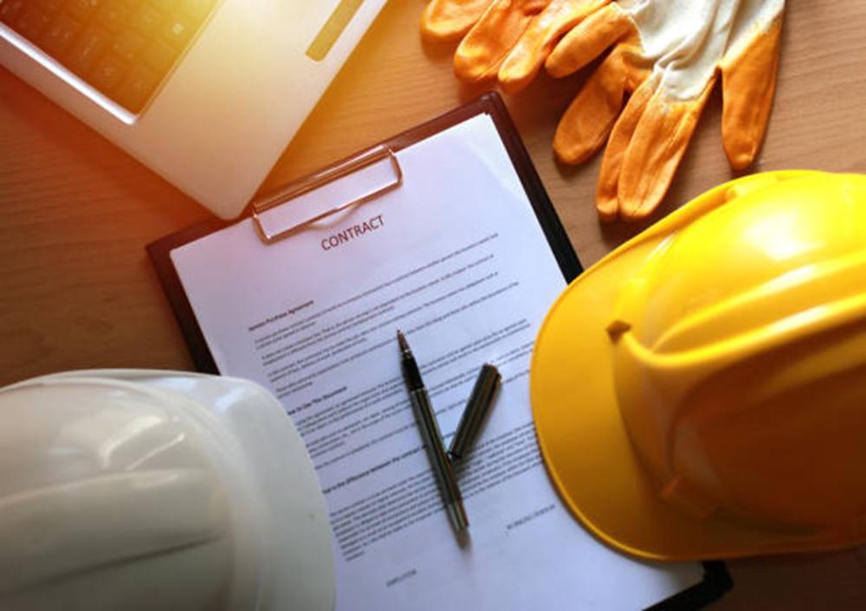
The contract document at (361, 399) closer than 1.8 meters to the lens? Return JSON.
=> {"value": true}
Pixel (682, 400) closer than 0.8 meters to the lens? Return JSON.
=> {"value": true}
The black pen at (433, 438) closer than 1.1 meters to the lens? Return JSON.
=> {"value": true}
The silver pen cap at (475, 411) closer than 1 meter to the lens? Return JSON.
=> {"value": true}
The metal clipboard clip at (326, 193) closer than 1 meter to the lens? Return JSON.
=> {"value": true}
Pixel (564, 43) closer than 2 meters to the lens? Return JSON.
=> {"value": true}
